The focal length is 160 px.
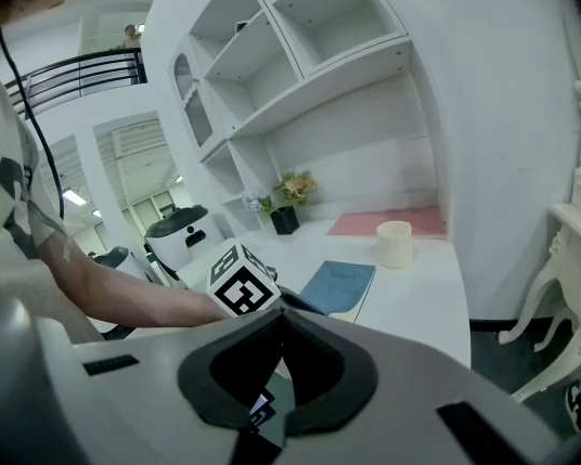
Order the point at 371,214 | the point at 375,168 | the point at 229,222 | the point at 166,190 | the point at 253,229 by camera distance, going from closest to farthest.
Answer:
the point at 375,168 → the point at 371,214 → the point at 229,222 → the point at 253,229 → the point at 166,190

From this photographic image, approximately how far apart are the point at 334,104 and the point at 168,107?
1.674 metres

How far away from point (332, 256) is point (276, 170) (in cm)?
55.7

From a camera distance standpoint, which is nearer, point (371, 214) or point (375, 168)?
point (375, 168)

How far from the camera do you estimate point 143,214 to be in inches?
148.13

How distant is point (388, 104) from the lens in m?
0.436

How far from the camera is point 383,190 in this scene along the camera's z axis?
23.32 inches

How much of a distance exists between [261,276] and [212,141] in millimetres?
727

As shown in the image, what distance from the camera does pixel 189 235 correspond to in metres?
1.058

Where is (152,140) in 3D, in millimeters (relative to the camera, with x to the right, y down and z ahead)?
(-2505, -1690, 2192)

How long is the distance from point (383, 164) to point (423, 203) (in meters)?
0.210

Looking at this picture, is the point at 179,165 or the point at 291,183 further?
the point at 179,165

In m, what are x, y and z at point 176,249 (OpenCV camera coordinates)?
(-0.797, 0.123, 0.999)

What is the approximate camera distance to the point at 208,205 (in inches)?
57.39

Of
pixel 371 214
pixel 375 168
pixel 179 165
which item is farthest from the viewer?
pixel 179 165

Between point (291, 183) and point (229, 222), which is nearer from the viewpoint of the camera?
point (291, 183)

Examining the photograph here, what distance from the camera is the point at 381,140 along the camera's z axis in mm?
514

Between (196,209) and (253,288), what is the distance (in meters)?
1.229

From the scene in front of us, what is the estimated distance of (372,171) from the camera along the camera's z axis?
58.7 cm

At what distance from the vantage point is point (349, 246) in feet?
1.646

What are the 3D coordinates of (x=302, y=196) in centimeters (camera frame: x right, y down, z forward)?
(5.4, -15.5, 70.1)

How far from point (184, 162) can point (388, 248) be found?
182.3cm

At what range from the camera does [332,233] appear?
0.607 meters
